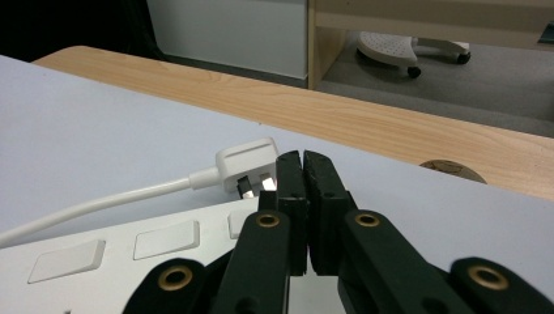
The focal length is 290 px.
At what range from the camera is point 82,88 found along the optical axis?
0.301 meters

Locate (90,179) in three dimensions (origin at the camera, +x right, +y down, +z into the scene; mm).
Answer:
(-131, 16, 200)

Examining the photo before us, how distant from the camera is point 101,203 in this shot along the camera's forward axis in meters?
0.155

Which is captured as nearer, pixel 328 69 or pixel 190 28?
pixel 190 28

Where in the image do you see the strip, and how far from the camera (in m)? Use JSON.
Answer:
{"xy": [98, 251], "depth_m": 0.128}

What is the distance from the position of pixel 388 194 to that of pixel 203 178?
0.370ft

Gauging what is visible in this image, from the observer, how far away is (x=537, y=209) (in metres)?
0.162

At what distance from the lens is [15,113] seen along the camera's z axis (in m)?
0.273

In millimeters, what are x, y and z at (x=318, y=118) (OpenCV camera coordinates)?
(40, -37, 274)

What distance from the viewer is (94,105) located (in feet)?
0.898

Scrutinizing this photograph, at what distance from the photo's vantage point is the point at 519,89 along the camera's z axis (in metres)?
1.382

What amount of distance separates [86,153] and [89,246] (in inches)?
4.68

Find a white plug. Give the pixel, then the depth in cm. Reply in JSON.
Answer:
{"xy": [246, 164], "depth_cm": 15.7}

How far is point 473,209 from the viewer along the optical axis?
0.536 feet

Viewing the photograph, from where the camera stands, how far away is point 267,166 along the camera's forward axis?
161 millimetres

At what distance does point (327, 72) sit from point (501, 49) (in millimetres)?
1095

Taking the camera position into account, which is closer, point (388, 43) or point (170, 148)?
point (170, 148)

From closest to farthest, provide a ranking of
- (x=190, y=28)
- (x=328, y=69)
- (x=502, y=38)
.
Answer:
(x=502, y=38)
(x=190, y=28)
(x=328, y=69)

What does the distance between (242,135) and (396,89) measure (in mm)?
1413
